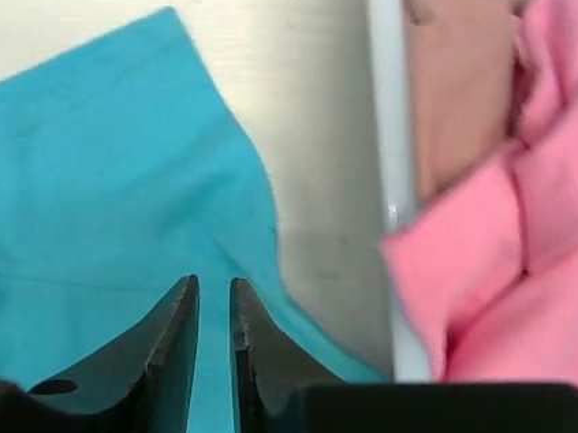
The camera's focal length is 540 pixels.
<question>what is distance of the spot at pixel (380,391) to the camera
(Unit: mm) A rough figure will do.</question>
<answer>35</answer>
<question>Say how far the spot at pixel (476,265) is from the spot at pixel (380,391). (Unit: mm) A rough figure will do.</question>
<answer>181</answer>
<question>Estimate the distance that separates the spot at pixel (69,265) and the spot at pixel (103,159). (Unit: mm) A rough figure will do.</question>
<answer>61</answer>
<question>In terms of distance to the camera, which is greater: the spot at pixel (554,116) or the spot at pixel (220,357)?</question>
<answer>spot at pixel (220,357)</answer>
